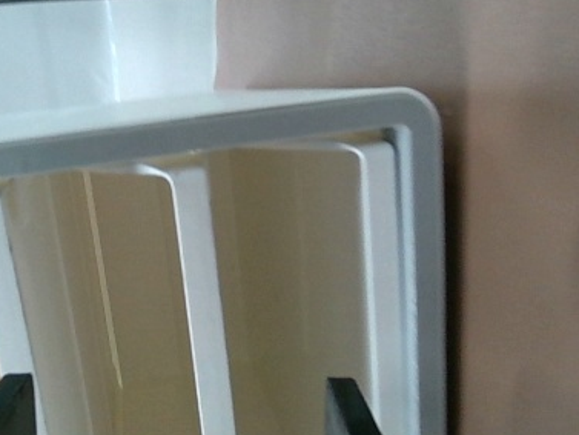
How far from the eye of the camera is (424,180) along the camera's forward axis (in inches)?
8.45

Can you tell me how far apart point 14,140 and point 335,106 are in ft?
0.341

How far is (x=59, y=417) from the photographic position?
0.742 feet

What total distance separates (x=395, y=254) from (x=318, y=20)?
165mm

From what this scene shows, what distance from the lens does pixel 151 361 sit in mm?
577

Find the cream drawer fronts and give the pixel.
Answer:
(280, 280)

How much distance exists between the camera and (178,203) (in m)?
0.198

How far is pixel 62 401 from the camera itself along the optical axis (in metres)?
0.232

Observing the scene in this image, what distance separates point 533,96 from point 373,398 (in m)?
0.127

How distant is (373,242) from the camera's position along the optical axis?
223 mm

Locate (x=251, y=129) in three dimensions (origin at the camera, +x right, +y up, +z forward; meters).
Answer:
(-0.013, 0.028, 0.193)

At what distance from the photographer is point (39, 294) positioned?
21.7cm

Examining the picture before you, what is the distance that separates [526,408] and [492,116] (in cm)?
9.2

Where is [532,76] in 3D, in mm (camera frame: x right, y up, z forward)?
(68, 40, 176)

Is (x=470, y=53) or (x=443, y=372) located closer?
(x=470, y=53)

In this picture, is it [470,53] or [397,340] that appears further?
[397,340]

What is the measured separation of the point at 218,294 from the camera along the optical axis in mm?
208

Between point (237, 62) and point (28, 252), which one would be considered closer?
point (28, 252)
